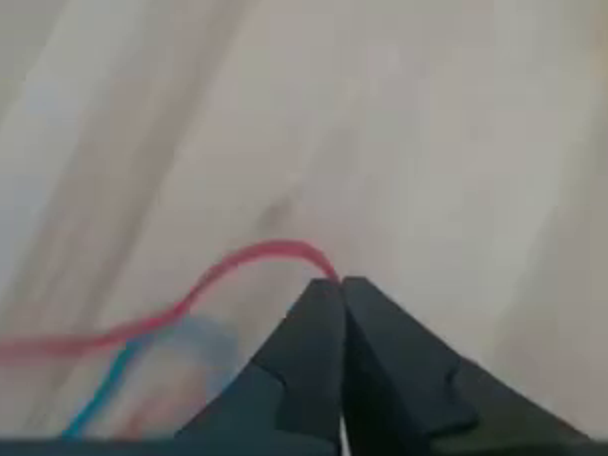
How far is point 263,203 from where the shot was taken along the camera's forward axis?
0.541 ft

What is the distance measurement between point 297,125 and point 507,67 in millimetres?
57

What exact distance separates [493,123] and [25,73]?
0.123 meters

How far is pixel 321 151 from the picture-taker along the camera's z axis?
16.7 cm

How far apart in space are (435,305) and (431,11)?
0.076 m

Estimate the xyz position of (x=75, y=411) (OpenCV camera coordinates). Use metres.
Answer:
(-0.057, 0.045, 0.158)

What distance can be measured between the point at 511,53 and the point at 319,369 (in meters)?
0.126

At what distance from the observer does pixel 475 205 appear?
0.167 metres

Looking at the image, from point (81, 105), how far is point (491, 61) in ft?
0.352

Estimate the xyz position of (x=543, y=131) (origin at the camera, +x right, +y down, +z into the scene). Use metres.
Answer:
(0.061, -0.025, 0.169)

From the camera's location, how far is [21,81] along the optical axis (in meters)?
0.166

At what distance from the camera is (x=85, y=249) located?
0.162 metres

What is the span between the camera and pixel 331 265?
0.164 meters

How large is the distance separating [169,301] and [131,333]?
1.2 centimetres

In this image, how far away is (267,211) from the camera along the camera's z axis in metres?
0.165

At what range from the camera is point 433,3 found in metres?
0.172

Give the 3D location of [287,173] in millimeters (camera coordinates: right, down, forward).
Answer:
(-5, -14, 166)

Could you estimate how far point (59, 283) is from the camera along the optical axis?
0.161m
